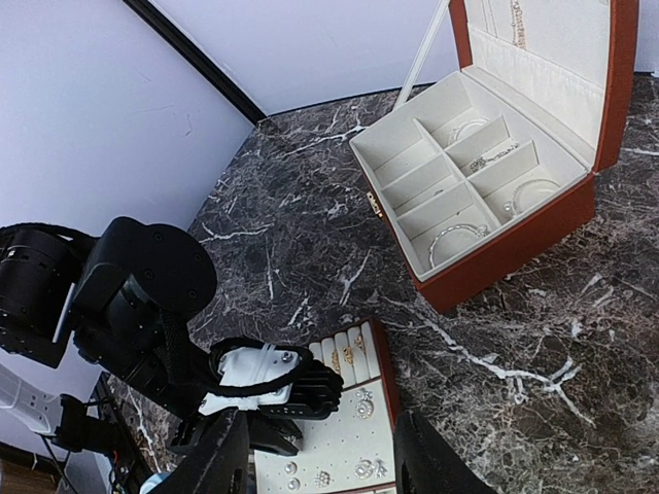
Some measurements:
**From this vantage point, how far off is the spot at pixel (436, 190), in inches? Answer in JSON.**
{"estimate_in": 14.5}

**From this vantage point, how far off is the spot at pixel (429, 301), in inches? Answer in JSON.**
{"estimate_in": 11.0}

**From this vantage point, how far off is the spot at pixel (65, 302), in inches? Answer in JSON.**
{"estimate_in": 7.4}

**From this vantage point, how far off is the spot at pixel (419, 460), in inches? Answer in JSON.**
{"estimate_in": 2.8}

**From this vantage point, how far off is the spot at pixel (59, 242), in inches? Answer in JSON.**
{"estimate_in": 7.7}

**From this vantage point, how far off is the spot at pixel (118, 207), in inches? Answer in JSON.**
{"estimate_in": 25.8}

